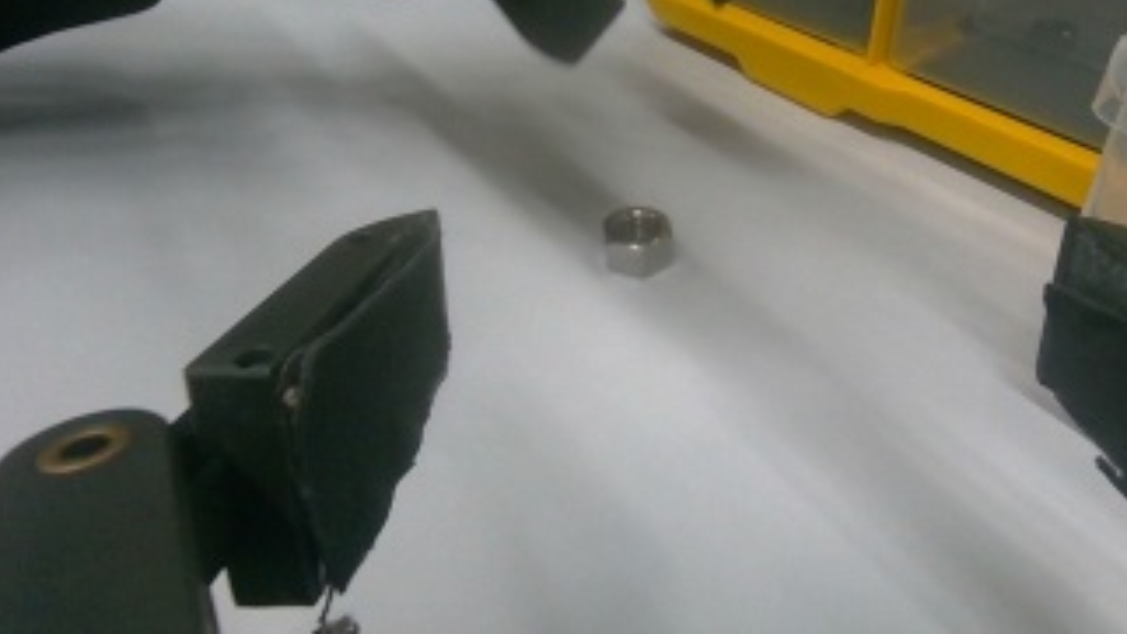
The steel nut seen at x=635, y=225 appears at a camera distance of 9.4 in.
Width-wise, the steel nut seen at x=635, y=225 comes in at 0.8 in.
